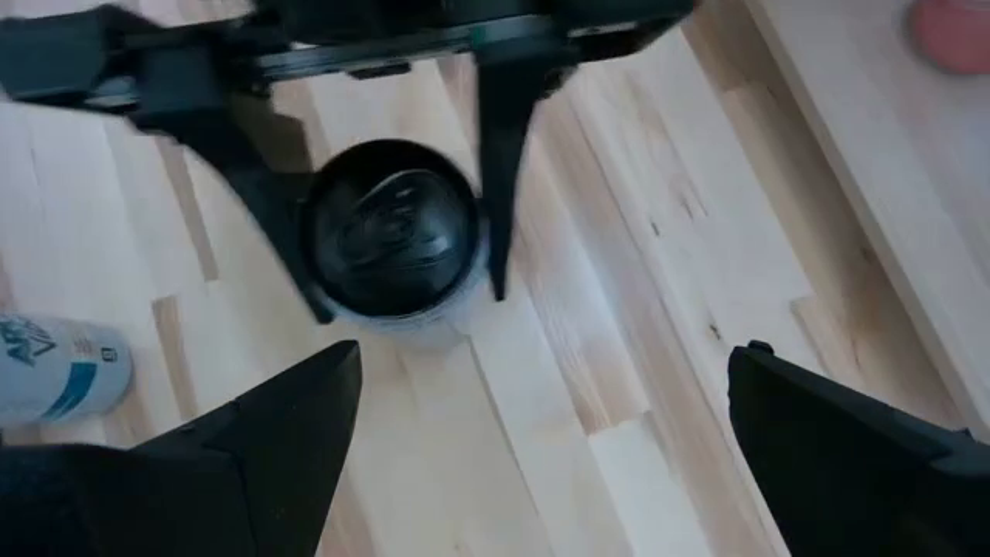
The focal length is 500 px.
- hand lateral shift for the white can near column 67, row 369: Left 23.4 cm
- gripper line to the white can near column 67, row 369, vertical (wrist cam): Down 7.4 cm
- distance from camera to the white can near column 67, row 369: 25.2 cm
